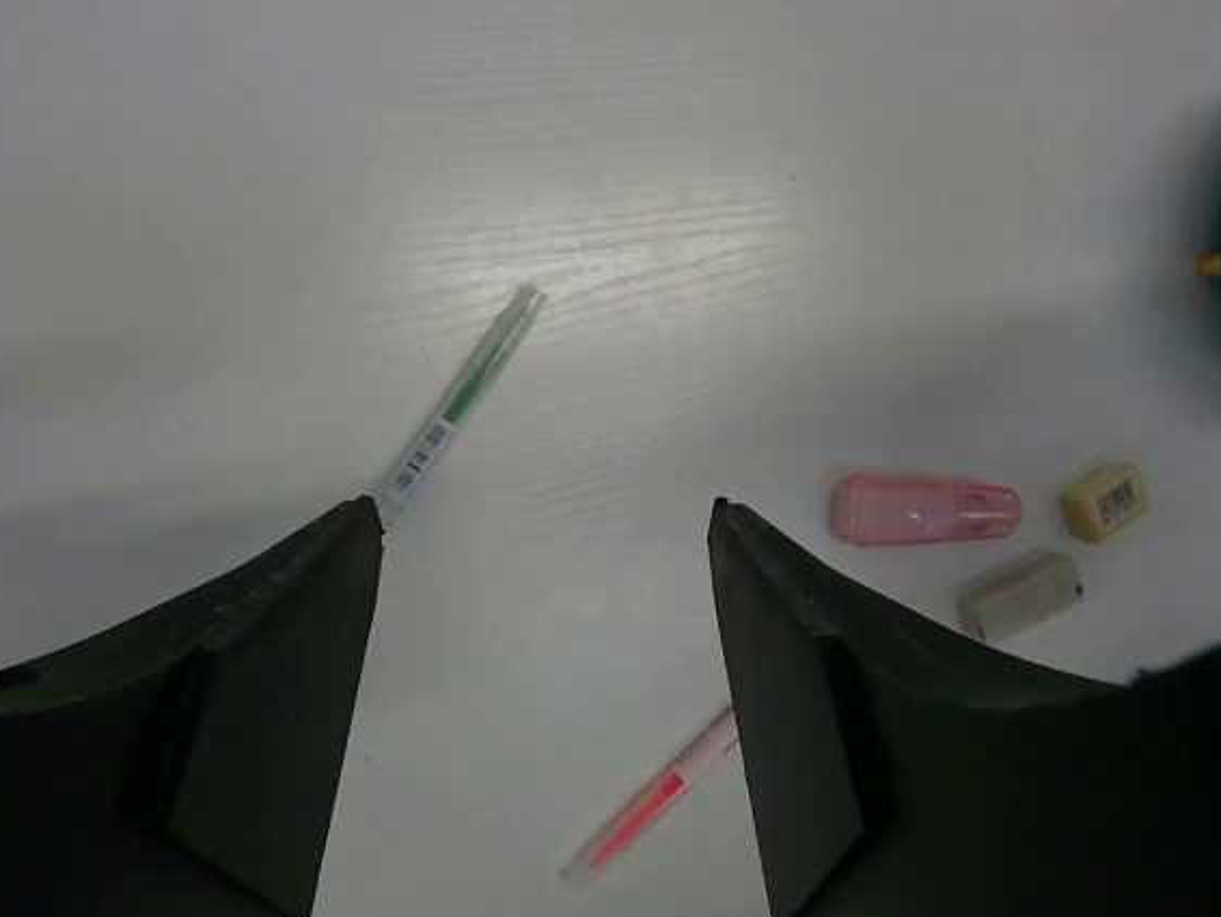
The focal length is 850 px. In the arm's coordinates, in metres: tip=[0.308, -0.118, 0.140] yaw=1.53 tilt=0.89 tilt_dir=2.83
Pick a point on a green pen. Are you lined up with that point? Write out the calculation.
Green pen: pixel (460, 395)
Going straight down, the gripper lands at: (435, 463)
Offset right in the picture ≈ 0.009 m
Offset up in the picture ≈ 0.022 m
Picture right, in the arm's axes = (cos(yaw), sin(yaw)) = (cos(1.53), sin(1.53)) = (0.041, 0.999)
Picture up, in the arm's axes = (-sin(yaw), cos(yaw)) = (-0.999, 0.041)
Move = offset right * picture right + offset up * picture up = 0.009 * (0.041, 0.999) + 0.022 * (-0.999, 0.041) = (-0.022, 0.010) m
Goal = tip + move = (0.308, -0.118) + (-0.022, 0.010) = (0.286, -0.108) m
Distance to move = sqrt((-0.022)^2 + 0.010^2) = 0.024 m
Lined up (within 0.02 m)? 0.024 >= 0.02, so no
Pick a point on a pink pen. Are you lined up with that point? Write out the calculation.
Pink pen: pixel (654, 795)
Going straight down, the gripper lands at: (435, 463)
Offset right in the picture ≈ 0.080 m
Offset up in the picture ≈ -0.126 m
Picture right, in the arm's axes = (cos(yaw), sin(yaw)) = (cos(1.53), sin(1.53)) = (0.041, 0.999)
Picture up, in the arm's axes = (-sin(yaw), cos(yaw)) = (-0.999, 0.041)
Move = offset right * picture right + offset up * picture up = 0.080 * (0.041, 0.999) + (-0.126) * (-0.999, 0.041) = (0.129, 0.075) m
Goal = tip + move = (0.308, -0.118) + (0.129, 0.075) = (0.437, -0.043) m
Distance to move = sqrt(0.129^2 + 0.075^2) = 0.149 m
Lined up (within 0.02 m)? 0.149 >= 0.02, so no
